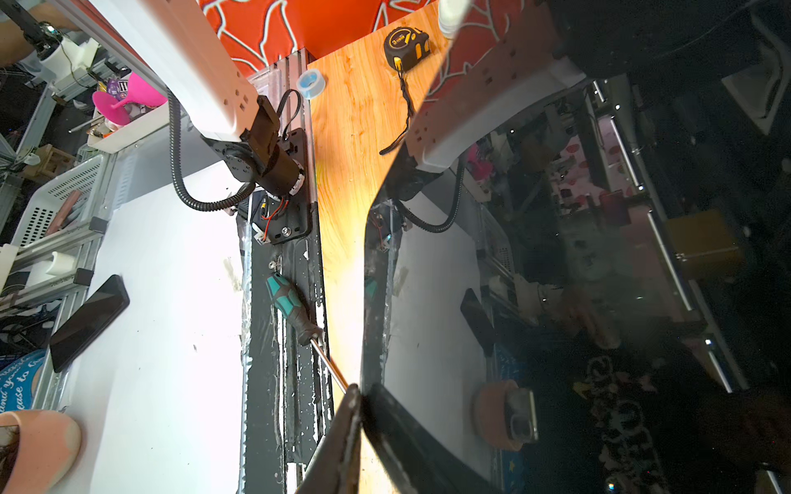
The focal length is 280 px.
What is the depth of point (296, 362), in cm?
35.7
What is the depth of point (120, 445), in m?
0.401
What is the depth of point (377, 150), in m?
0.432
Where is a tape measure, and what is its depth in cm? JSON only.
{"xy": [408, 47], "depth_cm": 44.1}
